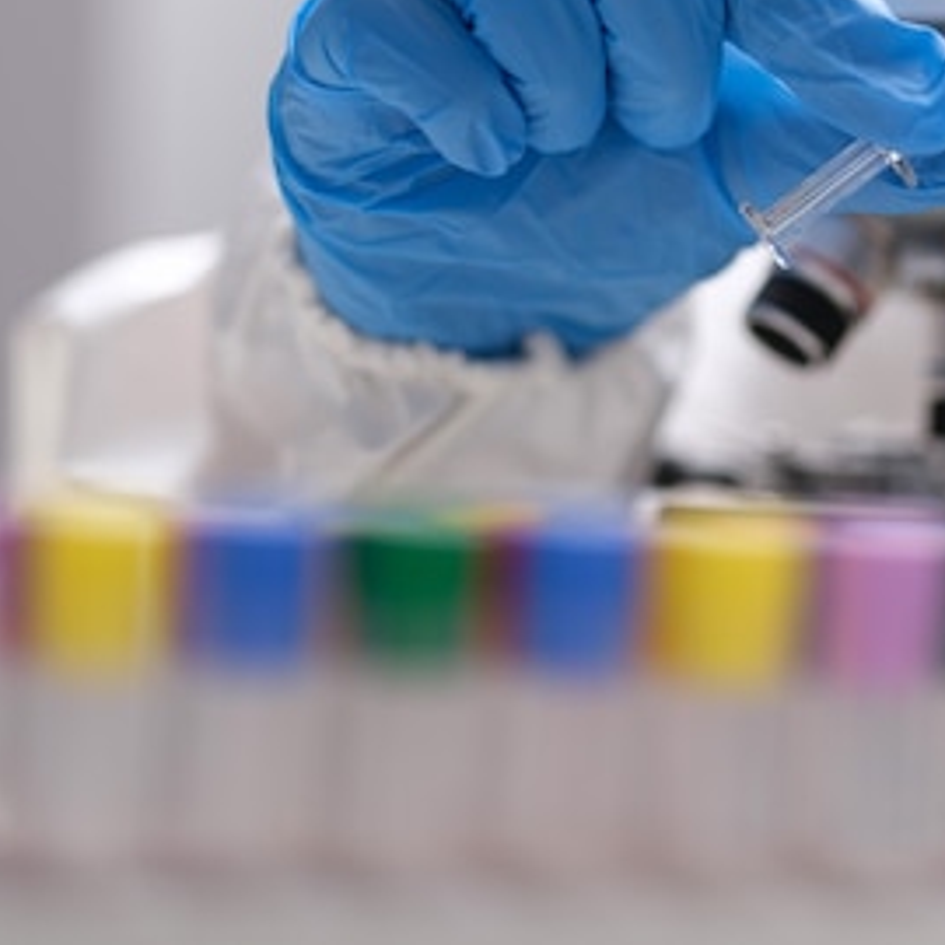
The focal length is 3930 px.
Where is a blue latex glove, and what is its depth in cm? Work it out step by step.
Pixel: (586, 96)
Opposite edges: (278, 145), (943, 40)
Apparent span = √((943 − 278)² + (145 − 40)²) = 673 px
Real span ≈ 10.6 cm
Depth = focal length × real span / apparent span = 3930 × 10.6 / 673 = 61.9 cm
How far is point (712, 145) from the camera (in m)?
0.64
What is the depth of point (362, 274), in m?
0.69
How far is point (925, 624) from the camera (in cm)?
63.4
